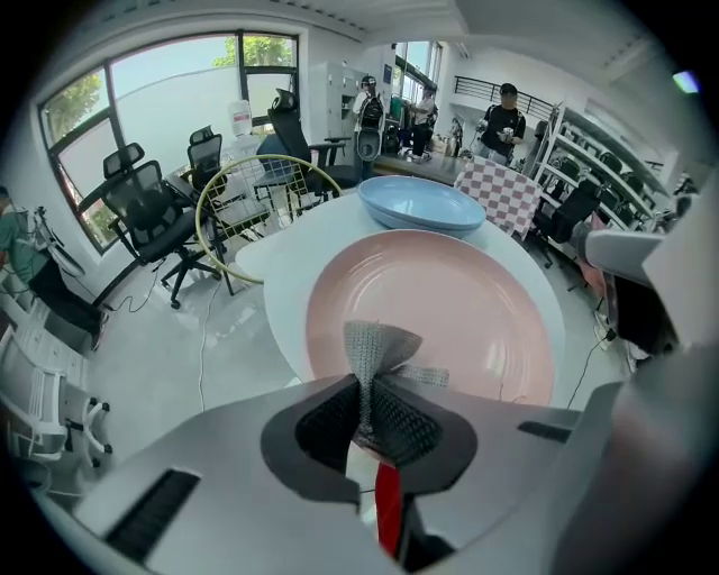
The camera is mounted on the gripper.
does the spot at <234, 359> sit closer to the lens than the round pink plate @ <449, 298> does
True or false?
False
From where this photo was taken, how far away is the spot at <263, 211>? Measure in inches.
34.6
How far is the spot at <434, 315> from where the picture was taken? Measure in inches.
7.0
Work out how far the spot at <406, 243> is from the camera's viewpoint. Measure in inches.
8.7
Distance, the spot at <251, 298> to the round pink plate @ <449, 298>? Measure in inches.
45.1
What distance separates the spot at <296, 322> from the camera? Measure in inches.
6.6
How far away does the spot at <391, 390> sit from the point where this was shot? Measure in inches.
3.0
